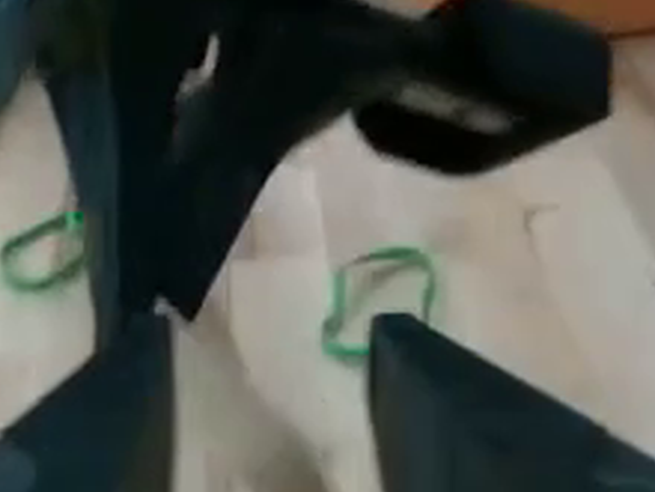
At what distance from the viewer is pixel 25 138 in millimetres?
534

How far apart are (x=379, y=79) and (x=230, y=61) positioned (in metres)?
0.033

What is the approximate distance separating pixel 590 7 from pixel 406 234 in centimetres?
18.7

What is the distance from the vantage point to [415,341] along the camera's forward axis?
100mm

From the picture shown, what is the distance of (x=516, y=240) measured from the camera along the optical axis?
44.0cm

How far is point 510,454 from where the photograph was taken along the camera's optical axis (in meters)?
0.075

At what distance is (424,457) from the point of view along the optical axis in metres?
0.090

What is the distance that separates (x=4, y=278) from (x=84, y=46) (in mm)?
276

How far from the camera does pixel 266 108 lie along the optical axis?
19.7cm

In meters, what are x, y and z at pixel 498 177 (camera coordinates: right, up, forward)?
(0.079, 0.033, 0.474)

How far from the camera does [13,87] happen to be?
0.568 m

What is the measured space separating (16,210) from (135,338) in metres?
0.414

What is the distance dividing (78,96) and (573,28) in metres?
0.112

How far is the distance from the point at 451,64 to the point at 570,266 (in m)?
0.220

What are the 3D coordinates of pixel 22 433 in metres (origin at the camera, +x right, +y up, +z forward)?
(-0.024, -0.015, 0.074)

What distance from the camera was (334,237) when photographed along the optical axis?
0.449 meters

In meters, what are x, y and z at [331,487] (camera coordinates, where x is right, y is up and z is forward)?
(0.000, -0.084, 0.347)

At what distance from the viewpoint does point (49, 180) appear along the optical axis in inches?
19.73
